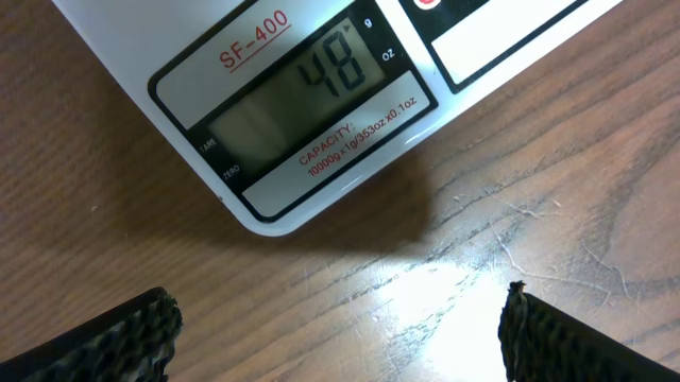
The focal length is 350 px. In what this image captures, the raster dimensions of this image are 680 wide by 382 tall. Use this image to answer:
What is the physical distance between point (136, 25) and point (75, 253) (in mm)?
92

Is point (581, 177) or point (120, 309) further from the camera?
point (581, 177)

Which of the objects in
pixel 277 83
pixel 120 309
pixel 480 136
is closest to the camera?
pixel 120 309

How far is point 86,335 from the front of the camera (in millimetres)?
67

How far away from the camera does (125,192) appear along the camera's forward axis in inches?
5.05

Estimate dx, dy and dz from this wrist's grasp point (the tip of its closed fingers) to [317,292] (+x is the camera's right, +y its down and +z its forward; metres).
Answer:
(-0.008, 0.006, 0.041)

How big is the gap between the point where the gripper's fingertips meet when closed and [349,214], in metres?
0.043

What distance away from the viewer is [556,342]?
7.6 cm

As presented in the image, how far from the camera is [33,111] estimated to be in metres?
0.122

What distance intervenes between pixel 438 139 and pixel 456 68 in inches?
1.10

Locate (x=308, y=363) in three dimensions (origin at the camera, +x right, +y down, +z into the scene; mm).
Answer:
(-13, 71, 143)

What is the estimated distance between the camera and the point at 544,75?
0.393ft

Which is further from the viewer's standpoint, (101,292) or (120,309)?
(101,292)

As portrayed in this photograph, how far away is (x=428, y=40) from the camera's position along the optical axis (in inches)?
3.96

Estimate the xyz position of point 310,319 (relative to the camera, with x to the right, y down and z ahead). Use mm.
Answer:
(-12, 52, 139)

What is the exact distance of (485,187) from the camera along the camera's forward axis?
0.420 feet

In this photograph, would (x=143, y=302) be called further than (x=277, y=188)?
No

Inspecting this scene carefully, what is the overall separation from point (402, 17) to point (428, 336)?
118mm

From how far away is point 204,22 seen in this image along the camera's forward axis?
0.096 meters

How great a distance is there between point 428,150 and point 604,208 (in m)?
0.071

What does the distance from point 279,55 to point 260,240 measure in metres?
0.068

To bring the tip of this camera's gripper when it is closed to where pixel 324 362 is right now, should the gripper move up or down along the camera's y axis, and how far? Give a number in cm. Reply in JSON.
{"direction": "down", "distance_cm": 3.7}

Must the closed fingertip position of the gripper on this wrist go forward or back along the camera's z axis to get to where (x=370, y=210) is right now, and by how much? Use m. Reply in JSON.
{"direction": "forward", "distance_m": 0.035}

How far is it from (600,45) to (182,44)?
137mm

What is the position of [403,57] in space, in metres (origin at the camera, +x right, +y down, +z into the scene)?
(0.018, -0.040, 0.101)

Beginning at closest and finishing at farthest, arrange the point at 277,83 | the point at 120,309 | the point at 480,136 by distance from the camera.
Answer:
the point at 120,309, the point at 277,83, the point at 480,136

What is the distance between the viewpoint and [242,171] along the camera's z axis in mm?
108
